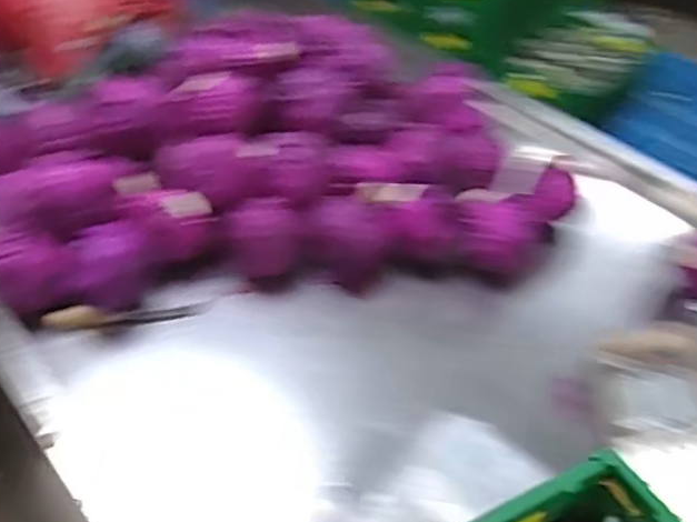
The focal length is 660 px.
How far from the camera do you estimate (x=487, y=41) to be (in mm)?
2558

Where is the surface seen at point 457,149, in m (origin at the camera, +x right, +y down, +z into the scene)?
(0.184, -0.192, 1.154)

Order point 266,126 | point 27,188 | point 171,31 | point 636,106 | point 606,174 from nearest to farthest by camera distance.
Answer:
1. point 27,188
2. point 266,126
3. point 171,31
4. point 606,174
5. point 636,106

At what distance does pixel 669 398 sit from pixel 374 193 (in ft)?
1.578

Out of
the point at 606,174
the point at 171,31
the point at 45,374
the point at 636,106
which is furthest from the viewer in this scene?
the point at 636,106

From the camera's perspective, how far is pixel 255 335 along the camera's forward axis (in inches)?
37.41

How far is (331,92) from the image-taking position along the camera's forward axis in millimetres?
1025

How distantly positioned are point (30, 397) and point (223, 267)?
317 millimetres

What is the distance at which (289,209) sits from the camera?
0.970m

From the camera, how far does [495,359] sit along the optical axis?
3.196ft

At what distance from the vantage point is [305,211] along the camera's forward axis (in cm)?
97.2

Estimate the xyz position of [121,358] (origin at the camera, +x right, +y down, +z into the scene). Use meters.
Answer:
(-0.308, 0.133, 0.875)

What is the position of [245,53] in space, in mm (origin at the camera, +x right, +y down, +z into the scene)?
(-174, -350, 1089)

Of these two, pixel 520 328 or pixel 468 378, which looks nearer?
pixel 468 378

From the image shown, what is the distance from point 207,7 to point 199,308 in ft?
4.140

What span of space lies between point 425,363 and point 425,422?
100mm

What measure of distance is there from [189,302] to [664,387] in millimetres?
639

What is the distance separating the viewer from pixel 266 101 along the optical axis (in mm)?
1017

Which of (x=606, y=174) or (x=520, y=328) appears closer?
(x=520, y=328)

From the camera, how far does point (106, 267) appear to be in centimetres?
85.3

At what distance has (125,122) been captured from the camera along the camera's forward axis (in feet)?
3.199

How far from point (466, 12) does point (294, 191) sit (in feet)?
5.779

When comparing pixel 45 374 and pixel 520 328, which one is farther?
pixel 520 328
